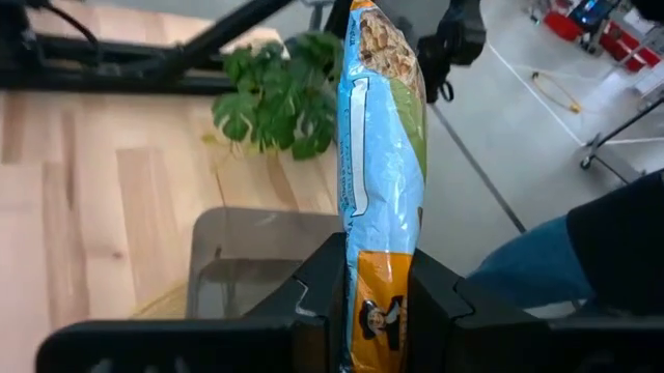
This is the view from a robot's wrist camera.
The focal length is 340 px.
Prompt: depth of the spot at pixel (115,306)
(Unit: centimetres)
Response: The spot at pixel (115,306) sits about 27.2 centimetres away.

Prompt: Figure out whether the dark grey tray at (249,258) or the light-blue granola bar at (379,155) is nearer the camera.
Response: The light-blue granola bar is the nearer one.

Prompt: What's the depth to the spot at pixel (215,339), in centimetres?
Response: Estimated at 3.5 centimetres.

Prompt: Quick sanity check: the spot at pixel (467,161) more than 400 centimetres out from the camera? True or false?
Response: false

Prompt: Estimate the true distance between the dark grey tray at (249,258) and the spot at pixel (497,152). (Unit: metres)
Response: It's about 2.436 metres.

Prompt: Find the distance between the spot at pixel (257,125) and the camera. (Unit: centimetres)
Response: Close to 35.9 centimetres.

